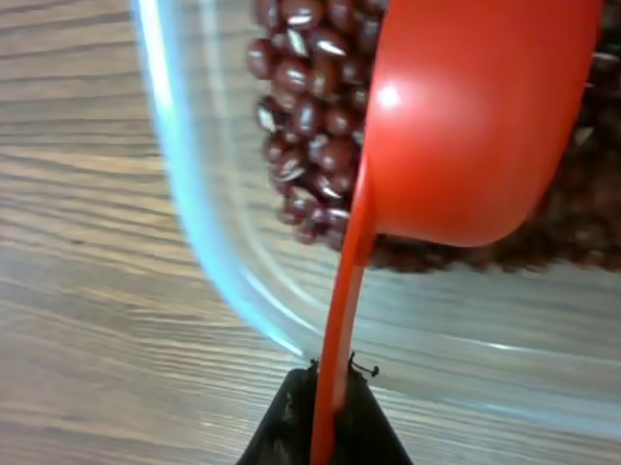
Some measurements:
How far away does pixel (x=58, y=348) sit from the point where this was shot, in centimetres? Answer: 25.8
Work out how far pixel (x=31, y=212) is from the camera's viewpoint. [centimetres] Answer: 21.9
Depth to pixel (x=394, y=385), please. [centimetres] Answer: 19.1
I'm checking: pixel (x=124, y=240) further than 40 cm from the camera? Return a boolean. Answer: false
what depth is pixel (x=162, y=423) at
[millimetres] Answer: 257
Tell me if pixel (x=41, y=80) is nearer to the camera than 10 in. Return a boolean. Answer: true
